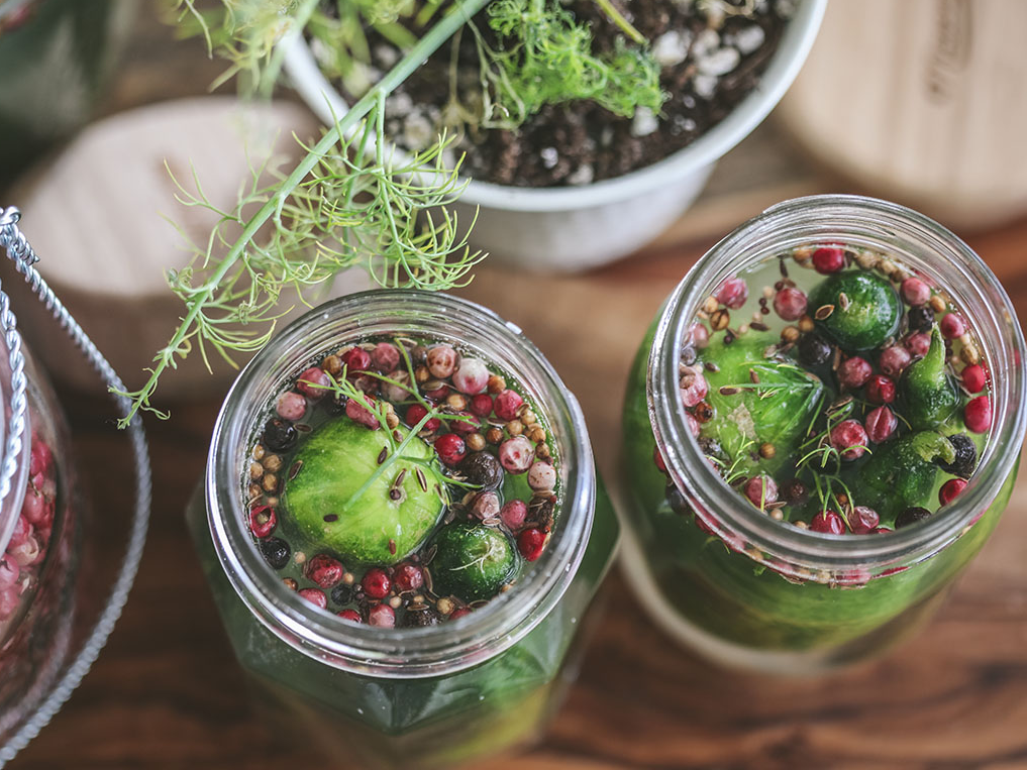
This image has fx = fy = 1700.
will need to grip the glass jar mouth at (342, 631), how wide is it
(in inches) Just the number. -> 3.1
What's the depth to the glass jar mouth at (342, 631) in inches? Just the number. -> 13.2
